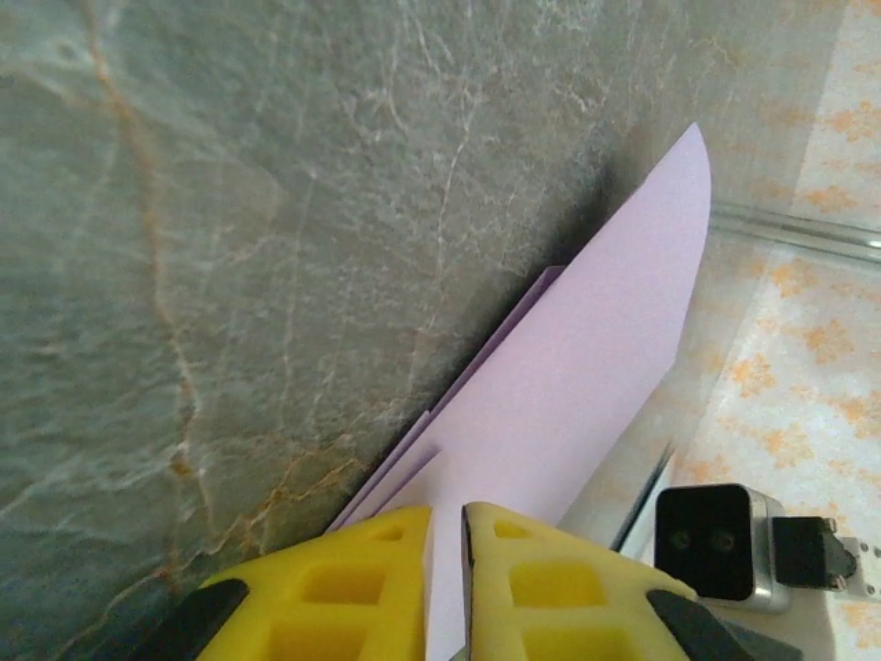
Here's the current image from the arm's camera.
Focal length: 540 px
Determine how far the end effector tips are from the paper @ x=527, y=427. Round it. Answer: 0.04 m
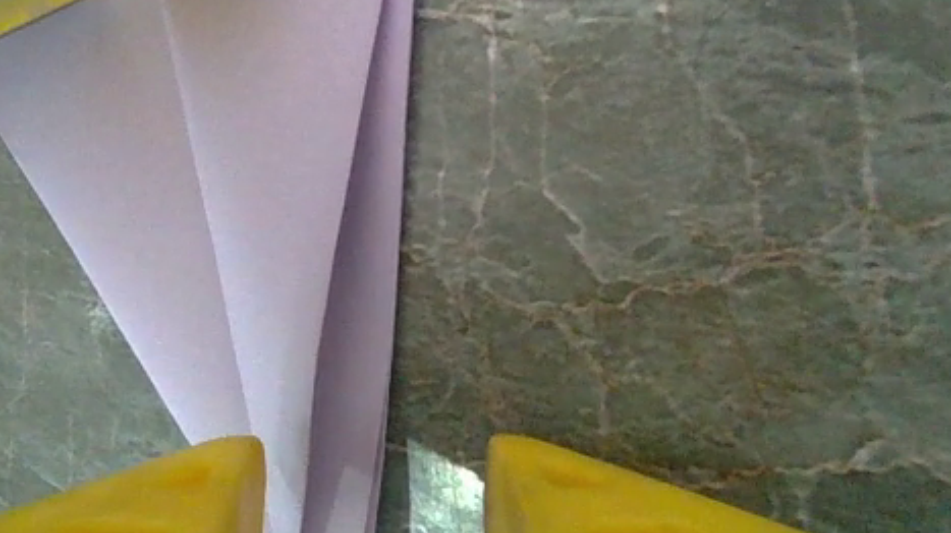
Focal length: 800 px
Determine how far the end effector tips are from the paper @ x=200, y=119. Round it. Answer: 0.05 m
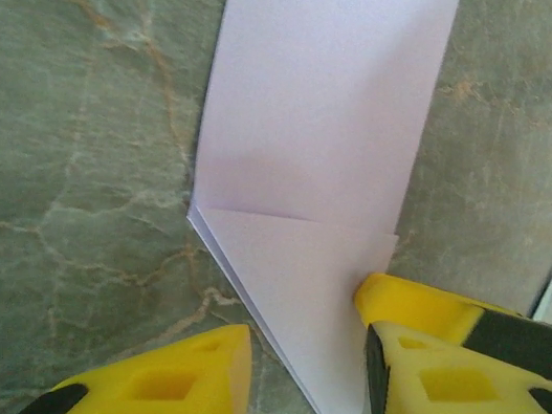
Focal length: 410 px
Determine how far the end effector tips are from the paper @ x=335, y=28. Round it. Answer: 0.09 m
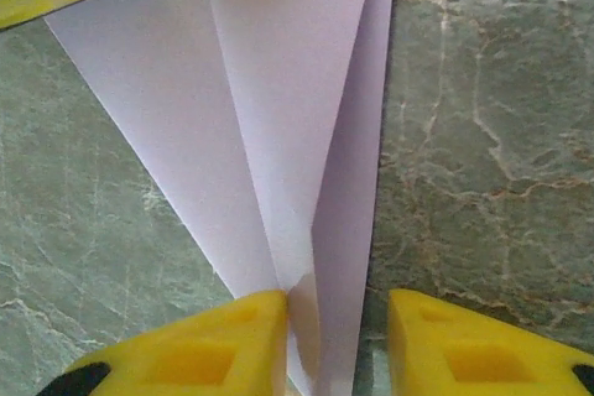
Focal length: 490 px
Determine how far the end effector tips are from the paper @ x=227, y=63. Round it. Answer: 0.05 m
